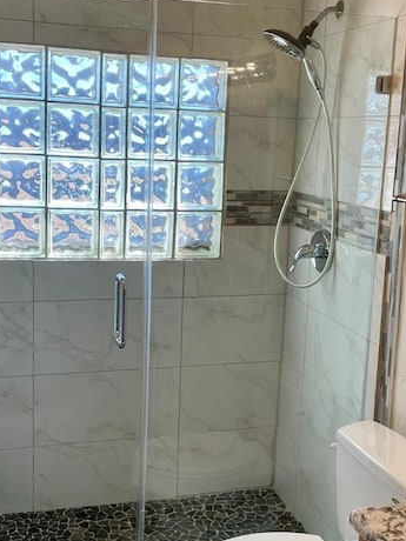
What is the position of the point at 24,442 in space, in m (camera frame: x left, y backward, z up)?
(0.68, -2.94, -0.66)

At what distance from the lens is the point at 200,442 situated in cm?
278

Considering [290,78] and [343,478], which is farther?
[290,78]

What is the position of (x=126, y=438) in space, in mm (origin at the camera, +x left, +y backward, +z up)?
(298, -2990, -655)

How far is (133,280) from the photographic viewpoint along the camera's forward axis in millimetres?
2813

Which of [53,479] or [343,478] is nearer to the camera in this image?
[343,478]

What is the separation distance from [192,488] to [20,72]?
1607 mm

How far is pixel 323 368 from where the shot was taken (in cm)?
272

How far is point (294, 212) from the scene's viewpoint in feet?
8.89

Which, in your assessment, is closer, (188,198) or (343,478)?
(343,478)

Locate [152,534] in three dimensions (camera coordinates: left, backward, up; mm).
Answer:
(176, -2656, -919)

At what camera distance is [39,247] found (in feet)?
9.25

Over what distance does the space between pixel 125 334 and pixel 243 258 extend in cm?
53

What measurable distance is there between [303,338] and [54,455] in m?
1.07

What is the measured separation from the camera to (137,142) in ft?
9.09

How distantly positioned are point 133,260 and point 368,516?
64.3 inches

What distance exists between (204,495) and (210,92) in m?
1.45

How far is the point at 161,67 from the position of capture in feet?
8.46

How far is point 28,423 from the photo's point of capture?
9.60 feet

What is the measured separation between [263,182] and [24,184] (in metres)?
0.85

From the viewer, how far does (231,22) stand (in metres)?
2.57
